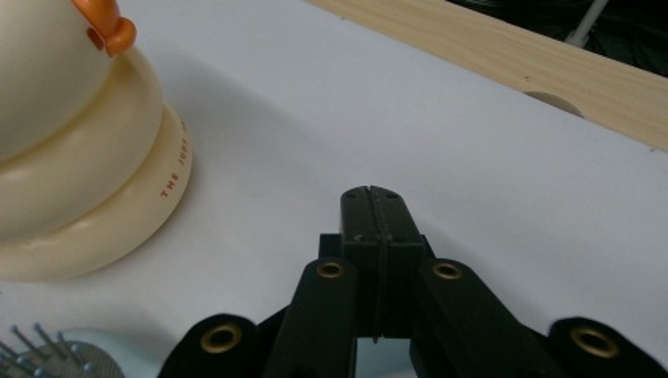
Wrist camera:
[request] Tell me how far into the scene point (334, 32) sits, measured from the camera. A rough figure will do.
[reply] Around 23 centimeters
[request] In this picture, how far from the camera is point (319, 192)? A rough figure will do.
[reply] Around 17 centimeters
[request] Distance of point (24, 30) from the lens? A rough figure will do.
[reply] Around 8 centimeters
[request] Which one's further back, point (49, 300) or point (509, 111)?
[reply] Point (509, 111)
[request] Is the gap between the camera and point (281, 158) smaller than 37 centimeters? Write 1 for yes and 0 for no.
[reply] 1
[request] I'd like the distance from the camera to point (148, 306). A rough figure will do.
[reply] Around 14 centimeters
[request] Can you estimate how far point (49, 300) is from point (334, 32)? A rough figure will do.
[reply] Around 21 centimeters
